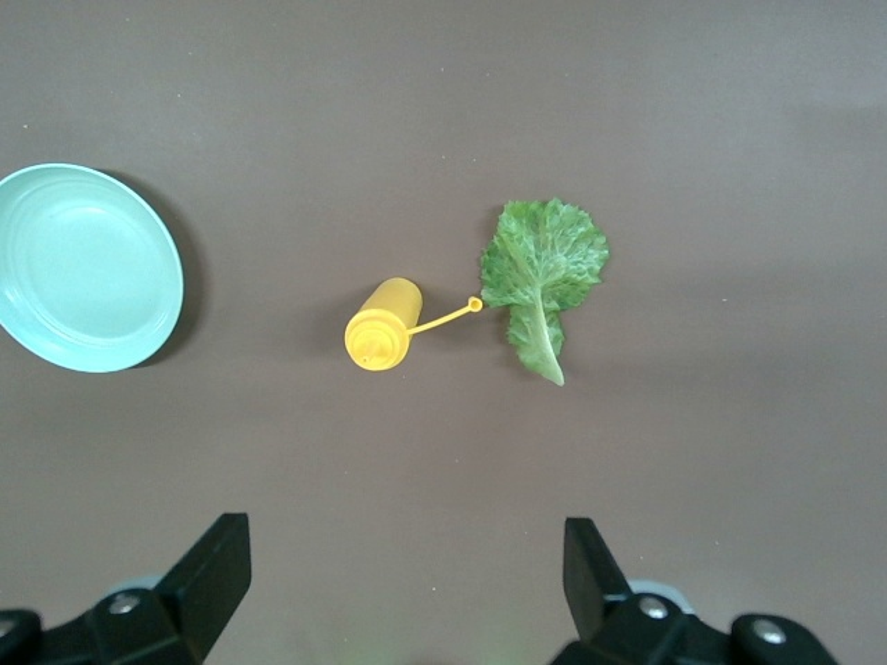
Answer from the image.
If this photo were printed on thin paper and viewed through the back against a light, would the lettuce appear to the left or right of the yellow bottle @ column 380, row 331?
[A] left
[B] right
A
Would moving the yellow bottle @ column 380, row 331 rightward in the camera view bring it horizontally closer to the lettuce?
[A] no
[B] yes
B
